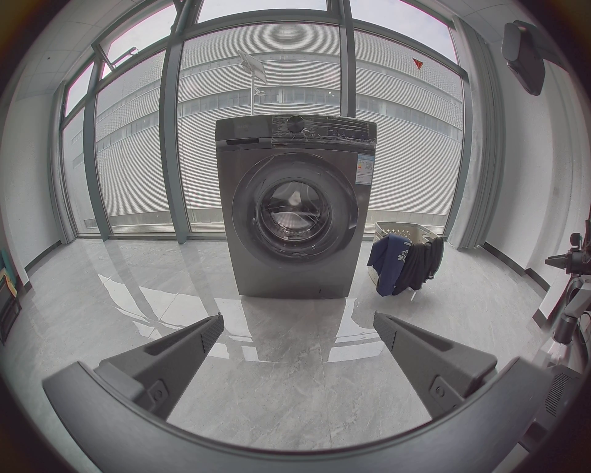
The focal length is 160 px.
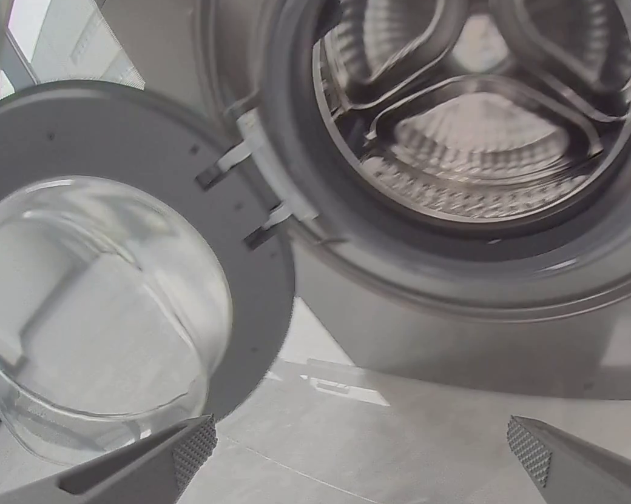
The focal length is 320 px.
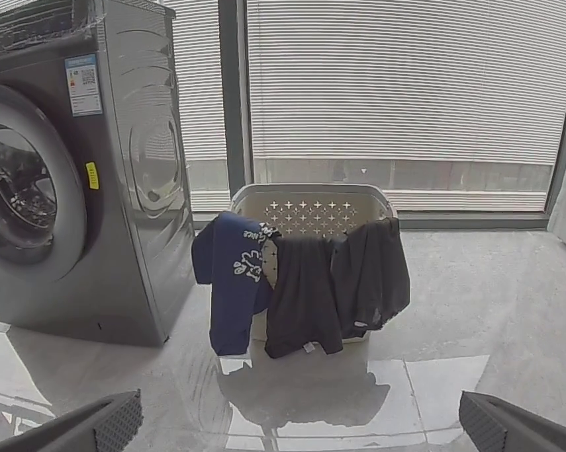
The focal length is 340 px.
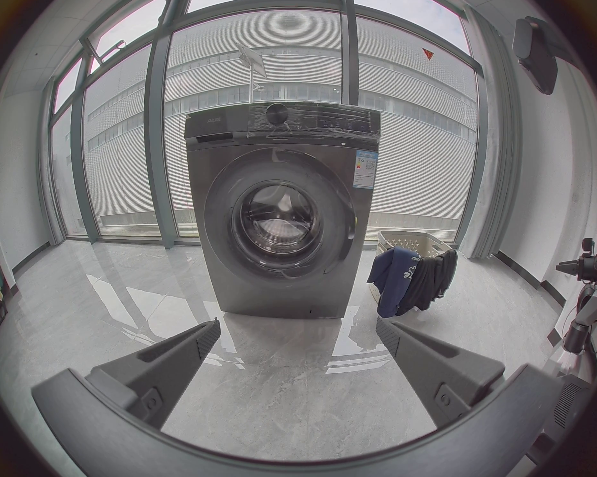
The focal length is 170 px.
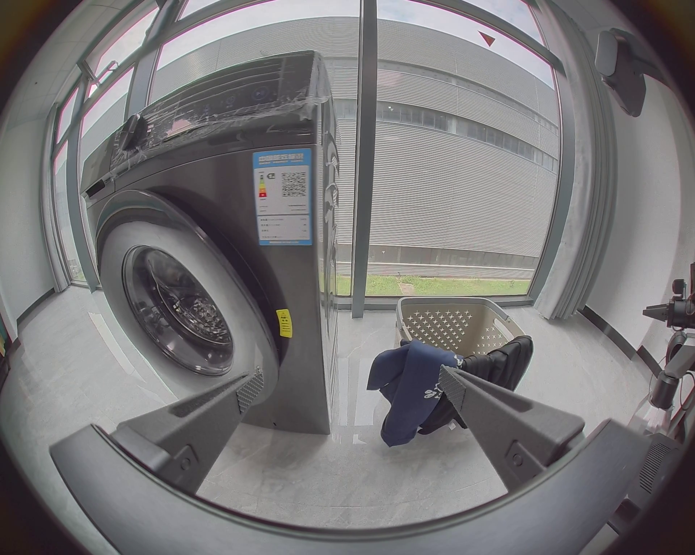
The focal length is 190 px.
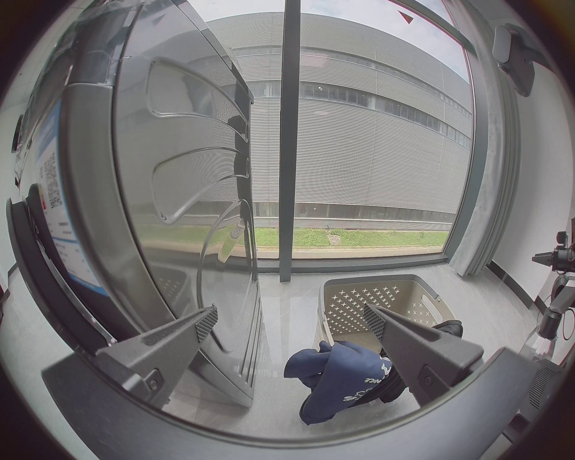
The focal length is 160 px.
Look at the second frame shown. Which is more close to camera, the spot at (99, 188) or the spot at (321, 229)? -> the spot at (99, 188)
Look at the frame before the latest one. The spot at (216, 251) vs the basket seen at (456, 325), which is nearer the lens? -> the spot at (216, 251)
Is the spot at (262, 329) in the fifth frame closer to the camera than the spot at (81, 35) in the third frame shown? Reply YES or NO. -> YES
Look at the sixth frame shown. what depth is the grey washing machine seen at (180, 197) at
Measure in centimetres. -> roughly 12 centimetres
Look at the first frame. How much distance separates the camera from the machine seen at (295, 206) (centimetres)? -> roughly 62 centimetres
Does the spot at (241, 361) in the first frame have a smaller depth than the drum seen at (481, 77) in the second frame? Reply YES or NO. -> NO
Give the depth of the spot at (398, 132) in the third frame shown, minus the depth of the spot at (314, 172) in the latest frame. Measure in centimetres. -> 56 centimetres
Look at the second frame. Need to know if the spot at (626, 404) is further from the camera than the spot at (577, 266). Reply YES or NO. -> YES
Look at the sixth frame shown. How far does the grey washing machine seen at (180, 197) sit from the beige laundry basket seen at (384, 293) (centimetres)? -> roughly 60 centimetres
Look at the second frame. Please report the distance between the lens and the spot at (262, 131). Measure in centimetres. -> roughly 30 centimetres
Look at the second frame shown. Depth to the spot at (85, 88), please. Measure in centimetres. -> roughly 23 centimetres
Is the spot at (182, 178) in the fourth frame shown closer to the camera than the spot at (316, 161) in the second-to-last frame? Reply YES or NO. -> NO
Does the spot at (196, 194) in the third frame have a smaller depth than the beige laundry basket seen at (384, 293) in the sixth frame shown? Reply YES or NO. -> NO
